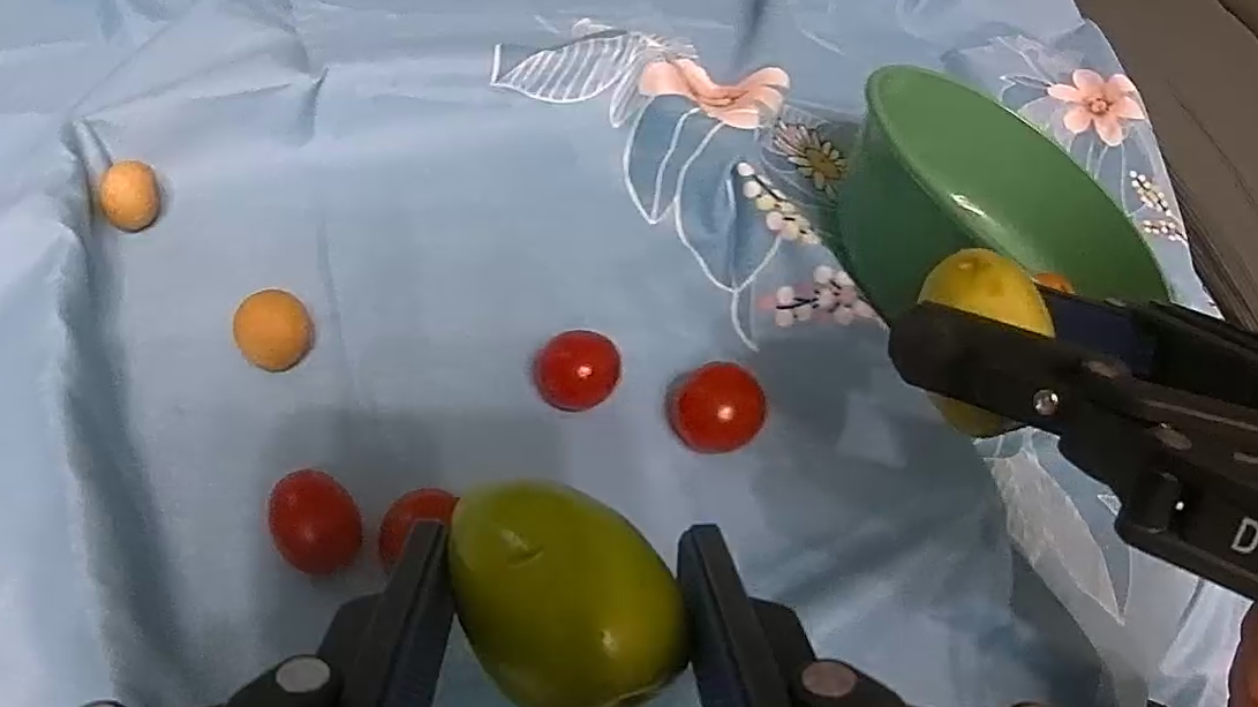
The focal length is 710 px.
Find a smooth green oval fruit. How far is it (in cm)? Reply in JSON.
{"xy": [570, 608], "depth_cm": 9.4}
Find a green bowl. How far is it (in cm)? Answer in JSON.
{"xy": [928, 192], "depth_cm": 25.2}
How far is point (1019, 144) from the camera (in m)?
0.363
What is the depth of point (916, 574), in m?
0.204
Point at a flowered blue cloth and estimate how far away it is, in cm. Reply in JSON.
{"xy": [6, 363], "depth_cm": 16.9}
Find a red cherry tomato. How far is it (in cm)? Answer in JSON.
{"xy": [314, 519], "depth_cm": 17.6}
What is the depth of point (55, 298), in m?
0.176
